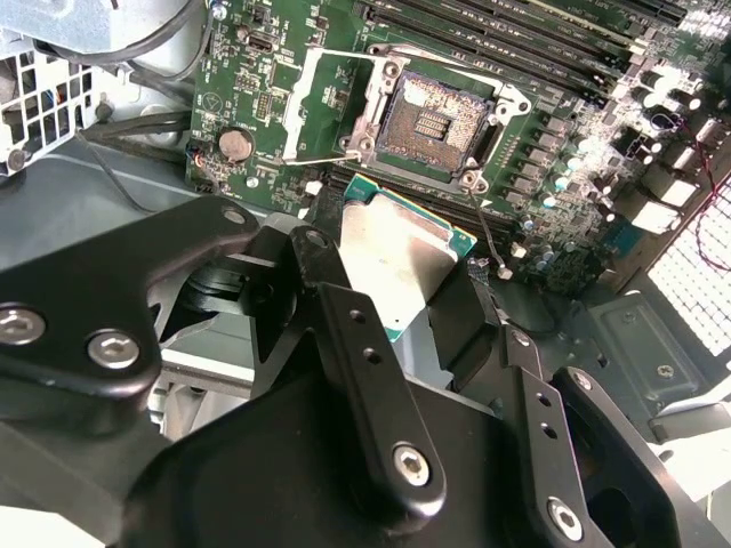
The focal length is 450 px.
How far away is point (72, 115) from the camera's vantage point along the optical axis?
0.264 meters

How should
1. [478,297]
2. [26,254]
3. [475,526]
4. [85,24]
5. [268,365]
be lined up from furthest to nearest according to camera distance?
[26,254] → [85,24] → [478,297] → [268,365] → [475,526]

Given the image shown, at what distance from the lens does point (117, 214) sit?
26.6cm

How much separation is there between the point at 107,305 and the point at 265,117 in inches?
9.18

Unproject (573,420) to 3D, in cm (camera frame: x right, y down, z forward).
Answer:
(5.1, 3.6, 10.8)

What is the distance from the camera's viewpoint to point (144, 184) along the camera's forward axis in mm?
293

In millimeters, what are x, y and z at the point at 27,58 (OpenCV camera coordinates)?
(-161, -102, 214)

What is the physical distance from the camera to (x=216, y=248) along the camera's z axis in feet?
0.319

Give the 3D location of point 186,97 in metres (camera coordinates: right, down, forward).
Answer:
(-0.114, -0.112, 0.288)

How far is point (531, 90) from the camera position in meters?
0.264

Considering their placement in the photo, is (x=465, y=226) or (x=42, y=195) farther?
(x=465, y=226)

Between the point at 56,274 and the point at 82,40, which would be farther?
the point at 82,40

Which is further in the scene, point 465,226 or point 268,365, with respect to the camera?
point 465,226

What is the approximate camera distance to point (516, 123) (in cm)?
27.6

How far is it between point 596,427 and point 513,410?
0.026 metres

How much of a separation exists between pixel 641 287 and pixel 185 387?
0.375 metres

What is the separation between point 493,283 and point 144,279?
290mm

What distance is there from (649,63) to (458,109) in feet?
0.353

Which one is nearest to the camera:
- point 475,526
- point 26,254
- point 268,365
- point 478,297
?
point 475,526

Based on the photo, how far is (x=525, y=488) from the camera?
2.83 inches

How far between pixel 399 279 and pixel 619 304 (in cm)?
20.6

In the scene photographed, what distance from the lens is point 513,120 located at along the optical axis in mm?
275

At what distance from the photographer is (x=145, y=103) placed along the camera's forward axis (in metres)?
0.292
